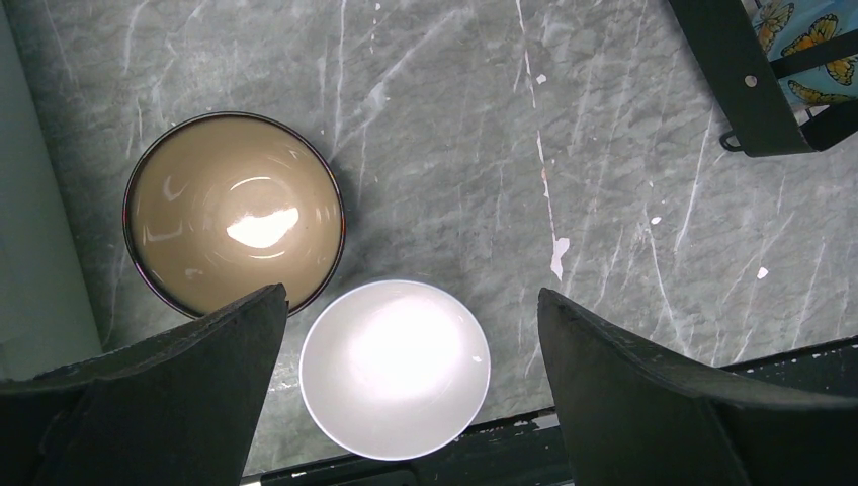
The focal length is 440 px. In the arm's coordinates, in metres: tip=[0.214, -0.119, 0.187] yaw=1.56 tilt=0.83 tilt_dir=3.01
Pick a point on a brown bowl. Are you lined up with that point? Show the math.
Brown bowl: at (234, 220)
Going straight down, the gripper lands at: (390, 252)
Error right in the image ≈ -0.106 m
Error up in the image ≈ 0.024 m
Image right, in the arm's axes = (cos(yaw), sin(yaw)) = (cos(1.56), sin(1.56)) = (0.011, 1.000)
Image up, in the arm's axes = (-sin(yaw), cos(yaw)) = (-1.000, 0.011)
Move = error right × image right + error up × image up = -0.106 × (0.011, 1.000) + 0.024 × (-1.000, 0.011) = (-0.025, -0.106) m
New position = tip + move = (0.214, -0.119) + (-0.025, -0.106) = (0.189, -0.225) m
Distance to move = √((-0.025)² + (-0.106)²) = 0.109 m
Lined up (within 0.02 m)? 0.109 ≥ 0.02, so no
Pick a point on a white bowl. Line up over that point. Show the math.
White bowl: at (395, 365)
Going straight down, the gripper lands at: (390, 252)
Error right in the image ≈ 0.003 m
Error up in the image ≈ -0.081 m
Image right, in the arm's axes = (cos(yaw), sin(yaw)) = (cos(1.56), sin(1.56)) = (0.011, 1.000)
Image up, in the arm's axes = (-sin(yaw), cos(yaw)) = (-1.000, 0.011)
Move = error right × image right + error up × image up = 0.003 × (0.011, 1.000) + (-0.081) × (-1.000, 0.011) = (0.081, 0.002) m
New position = tip + move = (0.214, -0.119) + (0.081, 0.002) = (0.295, -0.117) m
Distance to move = √(0.081² + 0.002²) = 0.081 m
Already lined up (within 0.02 m)? 0.081 ≥ 0.02, so no
